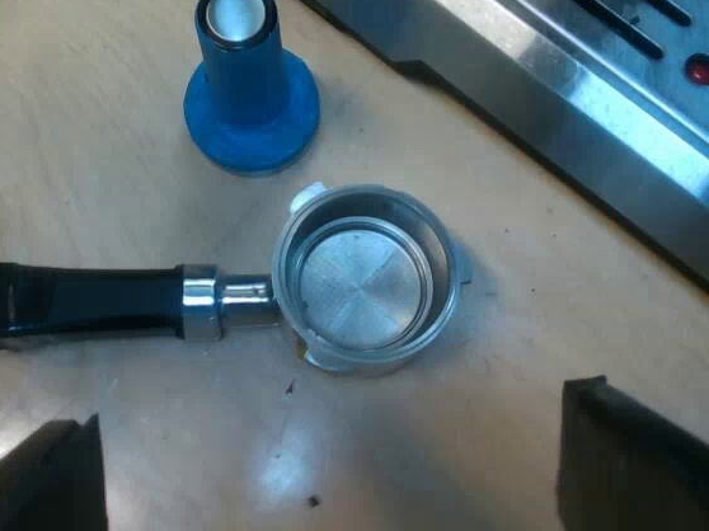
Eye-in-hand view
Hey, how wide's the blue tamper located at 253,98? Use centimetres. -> That'd be about 4.5 centimetres.
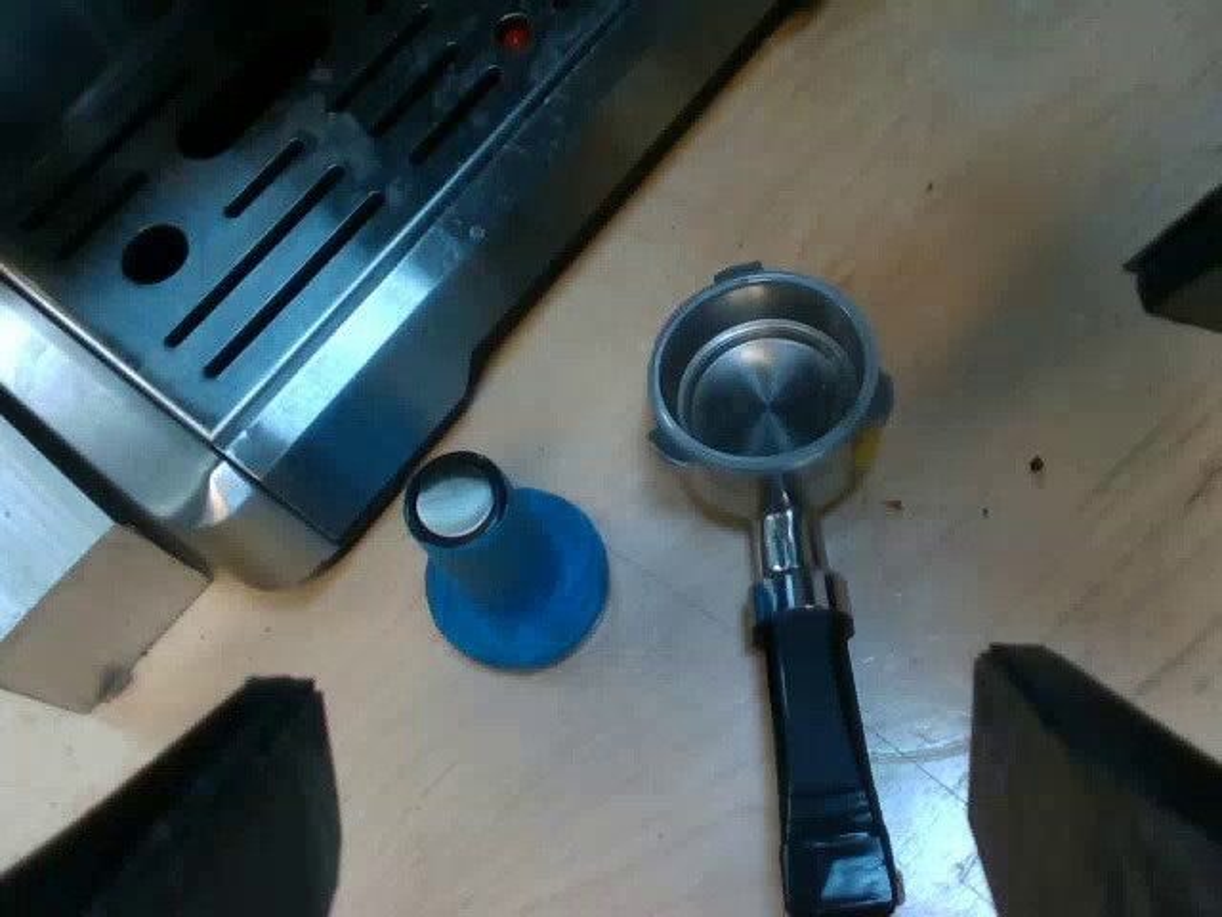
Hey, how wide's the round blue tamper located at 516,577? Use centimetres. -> That'd be about 4.8 centimetres.
